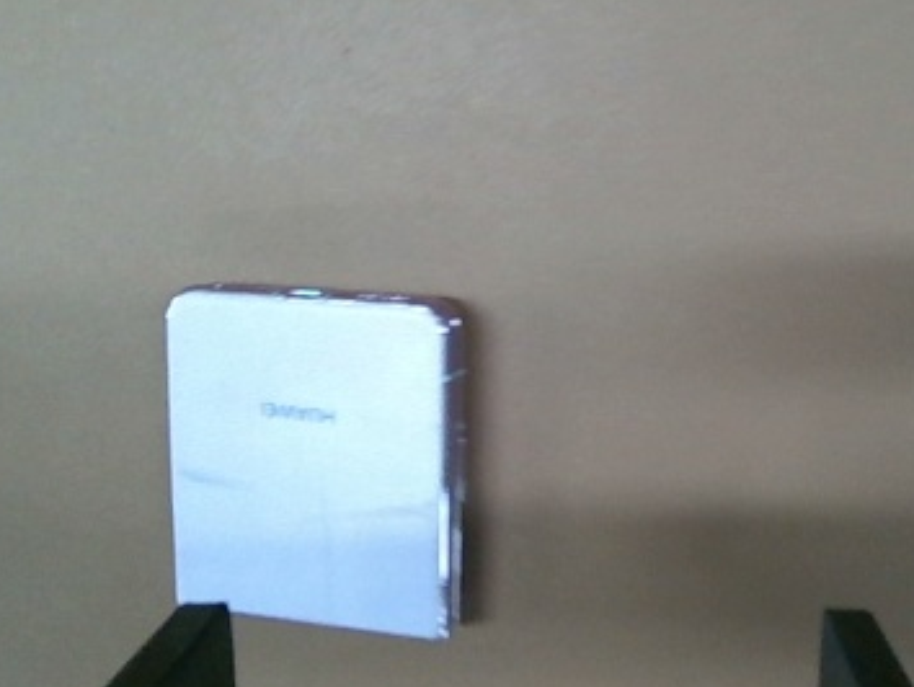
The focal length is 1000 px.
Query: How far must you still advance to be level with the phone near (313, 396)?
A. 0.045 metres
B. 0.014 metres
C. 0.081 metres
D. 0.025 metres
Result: C.
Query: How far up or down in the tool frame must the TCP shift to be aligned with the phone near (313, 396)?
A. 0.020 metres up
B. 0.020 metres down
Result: A.
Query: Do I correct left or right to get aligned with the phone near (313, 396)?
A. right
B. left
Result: B.
